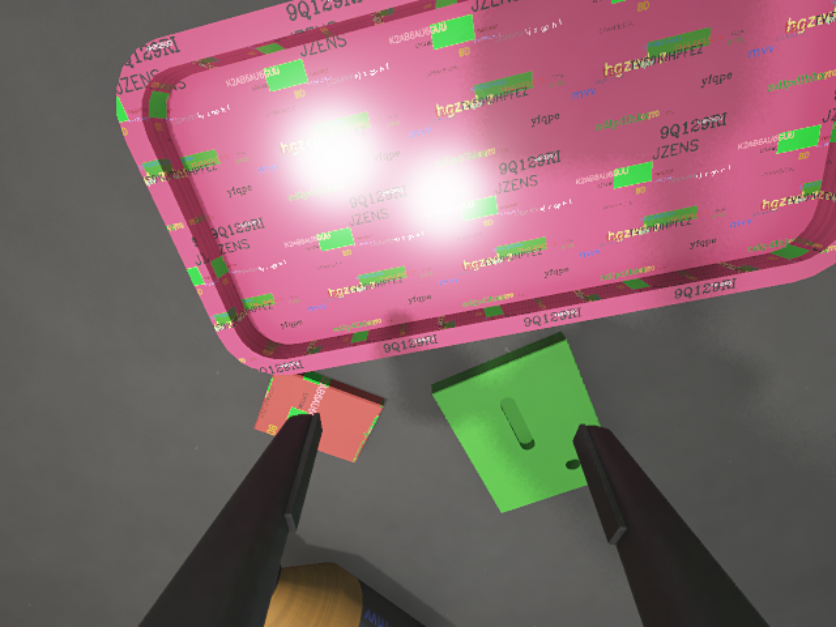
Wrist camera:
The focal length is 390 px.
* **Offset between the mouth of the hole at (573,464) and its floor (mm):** 6
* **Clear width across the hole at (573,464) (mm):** 8
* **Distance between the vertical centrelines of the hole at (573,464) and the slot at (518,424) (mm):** 41
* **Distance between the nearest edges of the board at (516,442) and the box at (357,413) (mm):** 25
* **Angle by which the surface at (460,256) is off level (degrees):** 0
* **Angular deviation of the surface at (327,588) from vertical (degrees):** 7
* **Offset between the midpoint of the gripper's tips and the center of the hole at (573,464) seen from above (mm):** 114
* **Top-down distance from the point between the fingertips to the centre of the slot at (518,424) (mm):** 74
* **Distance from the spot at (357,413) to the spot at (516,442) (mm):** 82
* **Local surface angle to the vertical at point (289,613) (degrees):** 31
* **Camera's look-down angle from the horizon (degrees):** 66
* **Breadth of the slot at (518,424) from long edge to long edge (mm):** 7
